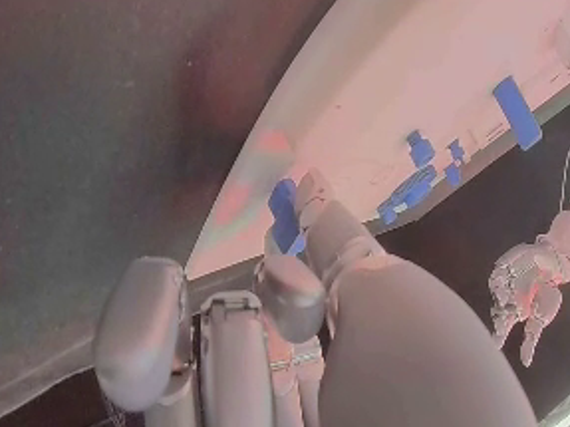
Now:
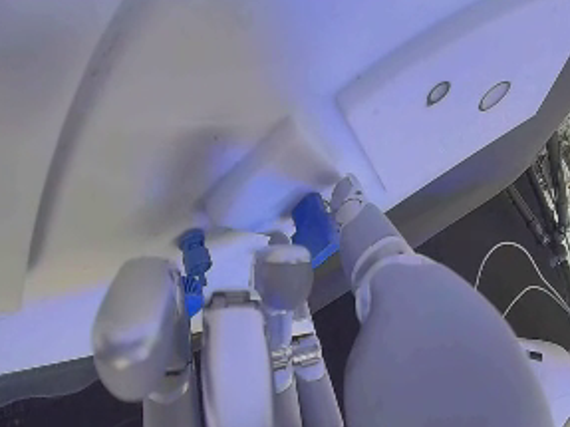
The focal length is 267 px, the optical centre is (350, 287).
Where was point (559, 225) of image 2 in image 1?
out of view
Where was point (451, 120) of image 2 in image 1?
[556, 81]
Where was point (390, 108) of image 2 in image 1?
[538, 86]
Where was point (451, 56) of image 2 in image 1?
[561, 66]
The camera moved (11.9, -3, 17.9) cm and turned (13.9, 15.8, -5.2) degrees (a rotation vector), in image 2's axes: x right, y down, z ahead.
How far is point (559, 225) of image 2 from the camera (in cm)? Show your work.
In image 1: out of view, so can't triangulate
Depth ≈ 53.4 cm
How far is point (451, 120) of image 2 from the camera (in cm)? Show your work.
In image 1: (556, 81)
Lens distortion: too large to triangulate
Depth ≈ 13.3 cm
